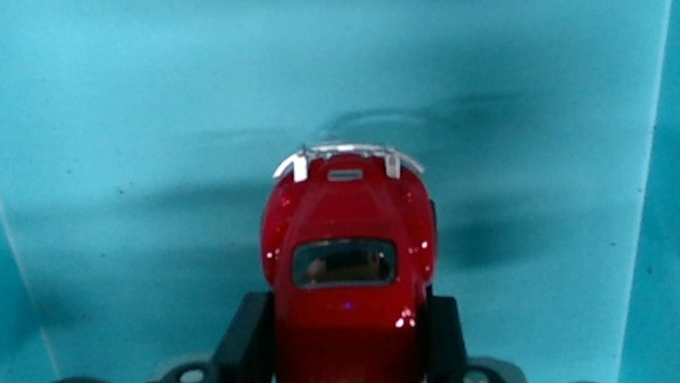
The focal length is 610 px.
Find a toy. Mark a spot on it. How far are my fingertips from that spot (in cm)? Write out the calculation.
Where the fingertips would meet: at (353, 332), depth ~ 16.4 cm
Toy: at (349, 246), depth ~ 14.1 cm
Ahead = object depth - fingertip depth = 14.1 - 16.4 = -2.3 cm
Right of the fingertips ~ 0.1 cm
Down from the fingertips ~ -2.8 cm
Straight-line distance = sqrt(ahead**2 + right**2 + down**2) = sqrt((-2.3)**2 + 0.1**2 + (-2.8)**2) = 3.6 cm
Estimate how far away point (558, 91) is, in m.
0.200
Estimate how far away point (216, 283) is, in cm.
21.7
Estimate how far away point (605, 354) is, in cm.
24.6
